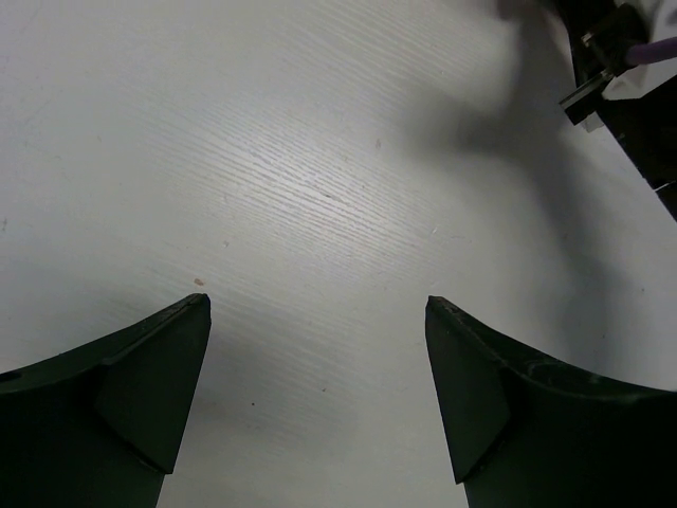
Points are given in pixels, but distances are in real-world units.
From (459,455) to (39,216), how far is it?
259 millimetres

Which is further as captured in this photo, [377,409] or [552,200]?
[552,200]

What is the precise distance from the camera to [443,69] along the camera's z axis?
0.983ft

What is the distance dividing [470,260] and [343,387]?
0.130 meters

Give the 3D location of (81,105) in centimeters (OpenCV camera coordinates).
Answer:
(-15.0, -9.2, 24.8)

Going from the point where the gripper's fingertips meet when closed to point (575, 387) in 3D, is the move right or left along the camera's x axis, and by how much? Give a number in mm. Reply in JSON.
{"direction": "right", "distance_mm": 46}

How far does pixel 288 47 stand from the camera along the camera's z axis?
27.4cm

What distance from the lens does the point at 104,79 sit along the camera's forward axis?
0.250 metres

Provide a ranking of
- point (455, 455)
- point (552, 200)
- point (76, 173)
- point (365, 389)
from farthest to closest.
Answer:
1. point (552, 200)
2. point (365, 389)
3. point (76, 173)
4. point (455, 455)

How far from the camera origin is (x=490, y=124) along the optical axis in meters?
0.309

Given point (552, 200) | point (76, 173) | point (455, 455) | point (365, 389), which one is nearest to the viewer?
point (455, 455)

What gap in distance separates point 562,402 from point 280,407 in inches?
9.51

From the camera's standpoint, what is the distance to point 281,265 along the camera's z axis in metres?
0.277

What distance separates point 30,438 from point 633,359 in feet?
1.351

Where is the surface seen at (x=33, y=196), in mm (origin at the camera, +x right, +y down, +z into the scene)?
(-176, -37, 243)

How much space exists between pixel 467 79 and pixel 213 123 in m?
0.185

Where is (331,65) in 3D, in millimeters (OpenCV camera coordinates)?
(1, -131, 281)

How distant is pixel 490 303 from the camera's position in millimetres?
311

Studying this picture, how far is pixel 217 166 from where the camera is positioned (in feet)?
0.873

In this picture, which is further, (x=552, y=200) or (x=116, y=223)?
(x=552, y=200)

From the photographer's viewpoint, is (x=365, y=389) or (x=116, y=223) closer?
(x=116, y=223)

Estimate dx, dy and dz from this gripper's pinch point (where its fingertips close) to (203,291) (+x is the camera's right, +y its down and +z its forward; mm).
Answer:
(-76, 5, 117)

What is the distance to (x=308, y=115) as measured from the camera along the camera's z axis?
0.278m

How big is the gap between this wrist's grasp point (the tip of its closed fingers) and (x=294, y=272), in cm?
13.1

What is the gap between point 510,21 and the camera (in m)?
0.310

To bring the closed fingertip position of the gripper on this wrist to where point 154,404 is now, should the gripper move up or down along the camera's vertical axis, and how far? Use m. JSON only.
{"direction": "down", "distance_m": 0.021}

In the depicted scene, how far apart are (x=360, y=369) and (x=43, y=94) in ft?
0.862
